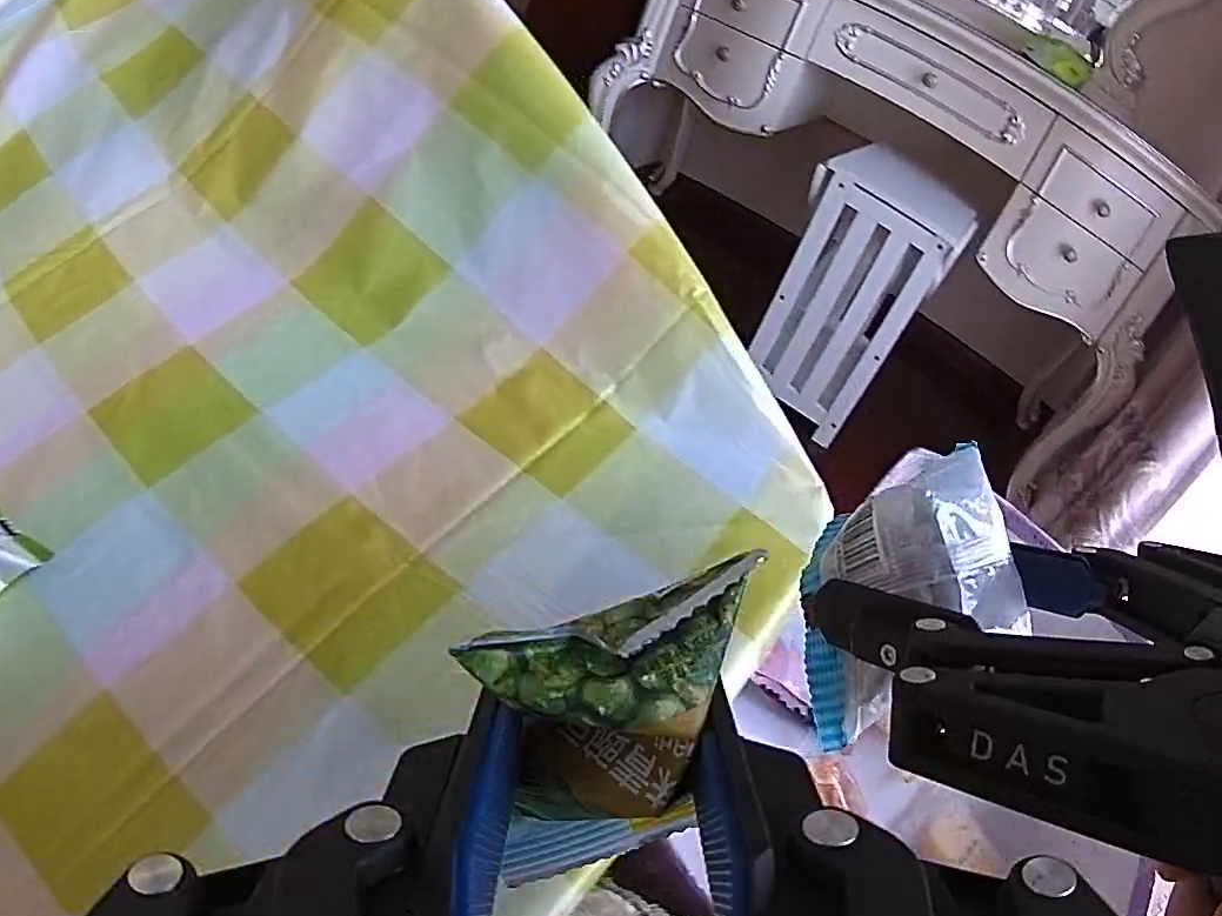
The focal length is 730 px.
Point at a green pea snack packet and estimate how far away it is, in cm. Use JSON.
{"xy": [611, 687], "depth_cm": 10.1}
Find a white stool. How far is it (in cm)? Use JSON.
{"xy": [885, 236], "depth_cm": 104.1}
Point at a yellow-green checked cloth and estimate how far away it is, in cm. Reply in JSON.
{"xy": [232, 241], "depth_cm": 30.4}
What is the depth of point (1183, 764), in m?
0.08
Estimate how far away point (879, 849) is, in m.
0.07
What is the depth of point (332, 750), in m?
0.20
